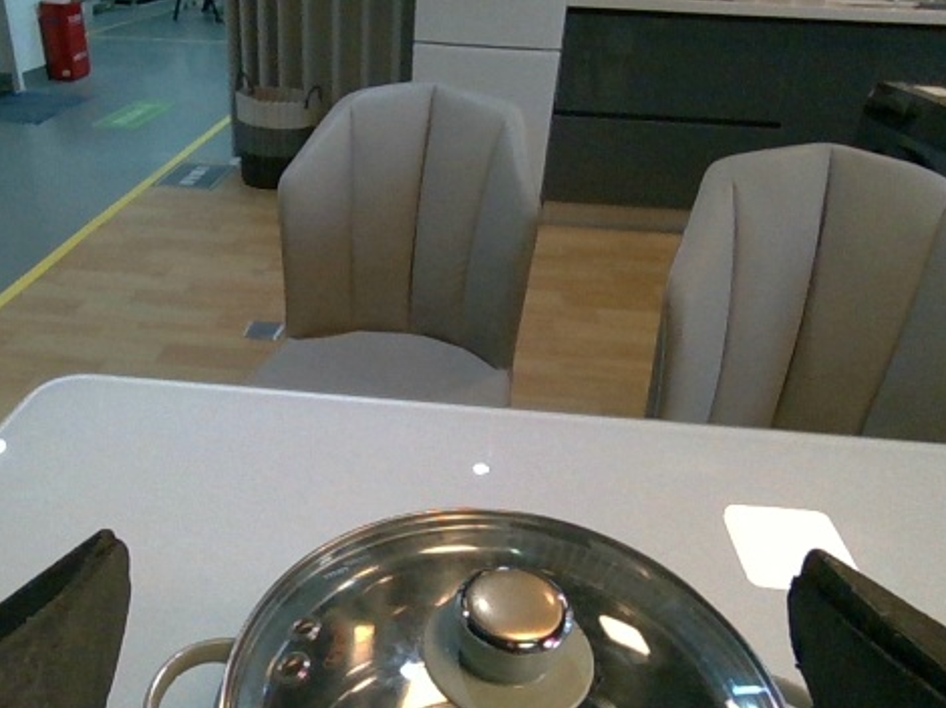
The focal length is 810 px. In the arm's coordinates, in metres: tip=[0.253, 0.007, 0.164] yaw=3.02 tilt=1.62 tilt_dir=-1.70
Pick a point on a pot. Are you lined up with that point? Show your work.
Pot: at (486, 688)
Going straight down, the gripper lands: below the image
Gap right in the image ≈ 0.036 m
Gap up in the image ≈ 0.139 m
Image right, in the arm's axes = (cos(yaw), sin(yaw)) = (cos(3.02), sin(3.02)) = (-0.993, 0.121)
Image up, in the arm's axes = (-sin(yaw), cos(yaw)) = (-0.121, -0.993)
Move = gap right × image right + gap up × image up = 0.036 × (-0.993, 0.121) + 0.139 × (-0.121, -0.993) = (-0.053, -0.134) m
Goal = tip + move = (0.253, 0.007) + (-0.053, -0.134) = (0.200, -0.127) m
Length of the move = √((-0.053)² + (-0.134)²) = 0.144 m
Lined up (within 0.02 m)? 0.144 ≥ 0.02, so no
